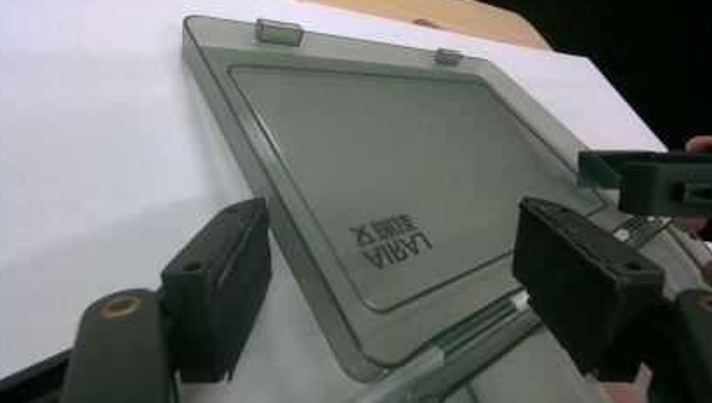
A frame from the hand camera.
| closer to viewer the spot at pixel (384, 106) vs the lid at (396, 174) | The lid at (396, 174). |
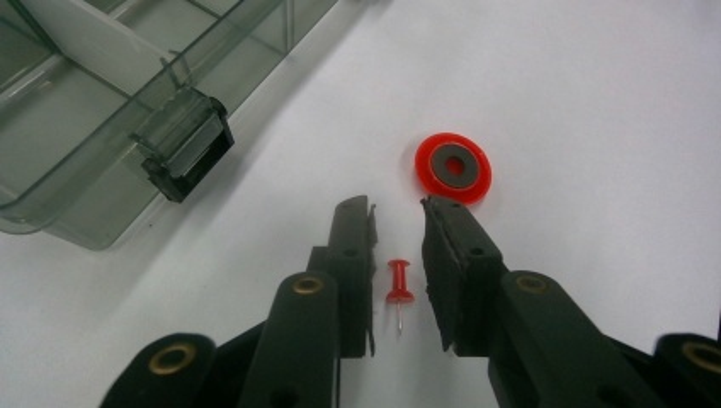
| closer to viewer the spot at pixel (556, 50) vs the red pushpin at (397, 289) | The red pushpin at (397, 289). |
